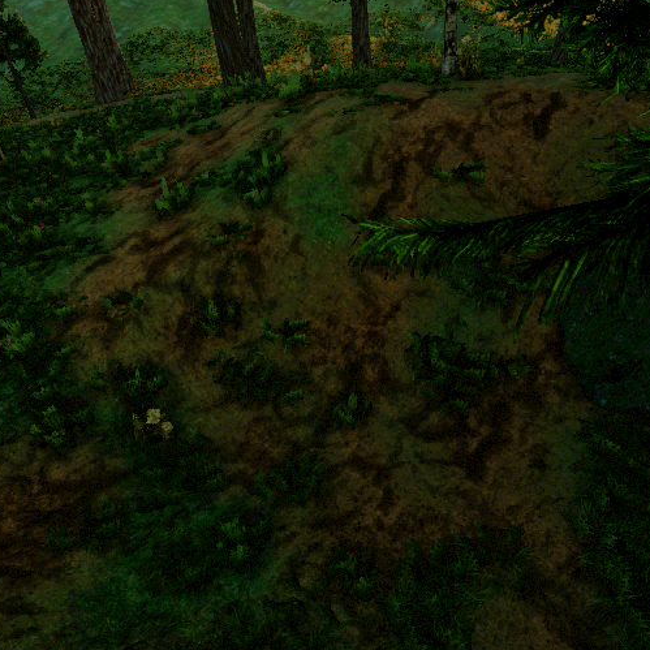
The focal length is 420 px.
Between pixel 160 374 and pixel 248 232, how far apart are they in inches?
100

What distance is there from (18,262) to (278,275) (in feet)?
15.4

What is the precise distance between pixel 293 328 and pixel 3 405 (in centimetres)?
402

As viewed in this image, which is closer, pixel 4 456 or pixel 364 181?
pixel 4 456

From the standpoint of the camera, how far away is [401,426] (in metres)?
5.63

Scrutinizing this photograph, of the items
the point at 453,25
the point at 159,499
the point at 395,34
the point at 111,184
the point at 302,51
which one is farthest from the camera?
the point at 395,34

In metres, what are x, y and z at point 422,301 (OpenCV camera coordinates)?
(1.53, -0.34, 6.40)

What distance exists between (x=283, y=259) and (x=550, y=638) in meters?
5.64

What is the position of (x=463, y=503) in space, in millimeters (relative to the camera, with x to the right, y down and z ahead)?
(1569, 2029, 4458)

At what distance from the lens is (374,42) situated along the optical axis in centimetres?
2518

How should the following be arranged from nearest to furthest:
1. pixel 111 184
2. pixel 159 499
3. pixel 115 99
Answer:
1. pixel 159 499
2. pixel 111 184
3. pixel 115 99

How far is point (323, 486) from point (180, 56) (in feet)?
105

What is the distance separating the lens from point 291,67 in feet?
77.0

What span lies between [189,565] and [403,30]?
3392 centimetres

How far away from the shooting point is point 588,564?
3625 mm

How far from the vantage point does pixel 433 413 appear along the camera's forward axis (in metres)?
5.64

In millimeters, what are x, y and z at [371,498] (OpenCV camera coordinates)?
(555, 2036, 4688)

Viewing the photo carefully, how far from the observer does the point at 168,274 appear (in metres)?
6.78

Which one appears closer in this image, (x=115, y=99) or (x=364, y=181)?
(x=364, y=181)

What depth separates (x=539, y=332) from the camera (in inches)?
227

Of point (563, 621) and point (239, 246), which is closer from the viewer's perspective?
point (563, 621)

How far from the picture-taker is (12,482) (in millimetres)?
5267

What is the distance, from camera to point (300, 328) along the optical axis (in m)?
6.51
